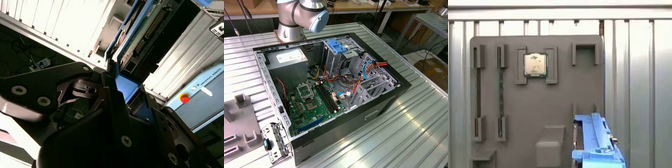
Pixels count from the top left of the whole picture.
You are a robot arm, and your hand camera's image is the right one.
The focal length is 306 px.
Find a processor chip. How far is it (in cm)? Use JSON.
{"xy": [537, 65], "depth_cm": 46.0}
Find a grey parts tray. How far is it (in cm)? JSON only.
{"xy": [563, 102], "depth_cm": 47.2}
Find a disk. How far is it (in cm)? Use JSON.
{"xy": [597, 150], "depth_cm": 15.6}
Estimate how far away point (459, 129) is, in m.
0.480
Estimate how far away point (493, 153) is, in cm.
45.7
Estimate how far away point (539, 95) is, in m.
0.470
